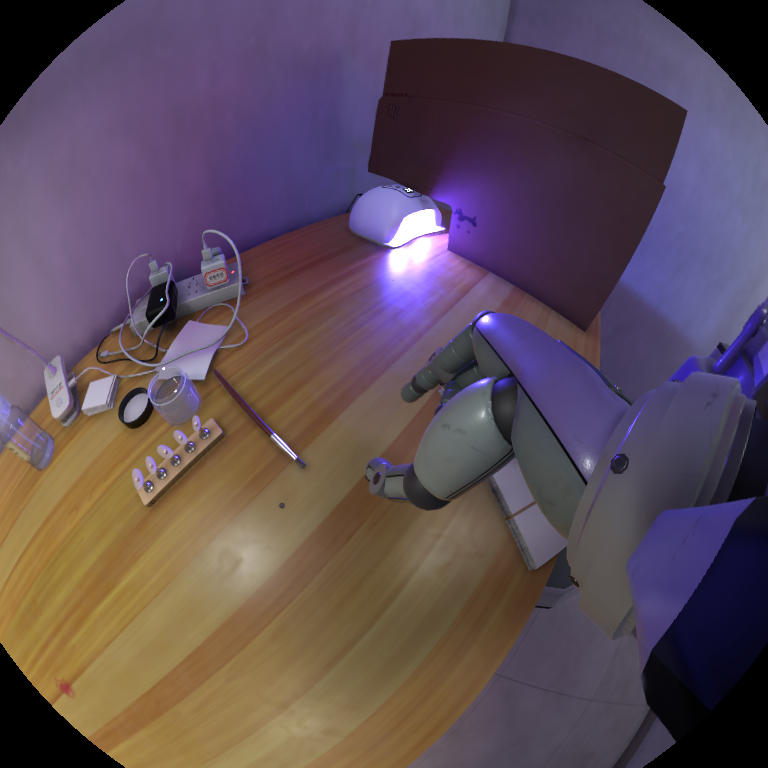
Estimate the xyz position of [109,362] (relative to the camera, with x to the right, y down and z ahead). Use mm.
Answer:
(-427, -33, 283)

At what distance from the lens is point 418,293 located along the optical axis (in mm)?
438

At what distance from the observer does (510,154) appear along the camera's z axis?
1.120 ft

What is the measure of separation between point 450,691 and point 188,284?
62.4 centimetres

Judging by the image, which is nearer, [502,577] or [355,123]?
[502,577]

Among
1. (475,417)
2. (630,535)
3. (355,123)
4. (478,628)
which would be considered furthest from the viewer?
(355,123)

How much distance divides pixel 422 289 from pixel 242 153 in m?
0.445

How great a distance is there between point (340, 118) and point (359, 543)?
809 mm

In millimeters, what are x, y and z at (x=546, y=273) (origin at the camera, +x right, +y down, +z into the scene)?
(312, -212, 444)

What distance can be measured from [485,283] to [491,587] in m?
0.493

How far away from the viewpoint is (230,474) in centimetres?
23.1

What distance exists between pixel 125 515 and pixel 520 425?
0.347 metres

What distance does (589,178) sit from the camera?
0.912ft

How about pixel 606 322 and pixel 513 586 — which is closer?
pixel 513 586

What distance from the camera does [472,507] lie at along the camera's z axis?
0.238 metres

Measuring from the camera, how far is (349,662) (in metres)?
0.142

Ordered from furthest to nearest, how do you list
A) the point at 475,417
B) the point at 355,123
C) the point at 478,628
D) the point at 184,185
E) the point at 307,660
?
the point at 355,123 → the point at 184,185 → the point at 478,628 → the point at 307,660 → the point at 475,417

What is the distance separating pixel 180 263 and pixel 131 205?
16.2 centimetres

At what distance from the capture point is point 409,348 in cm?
35.6

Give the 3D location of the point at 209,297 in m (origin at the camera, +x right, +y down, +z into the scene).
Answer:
(-0.272, -0.135, 0.361)

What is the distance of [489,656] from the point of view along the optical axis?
14.7cm

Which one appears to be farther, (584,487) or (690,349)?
(690,349)

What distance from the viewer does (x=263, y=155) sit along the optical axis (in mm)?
389
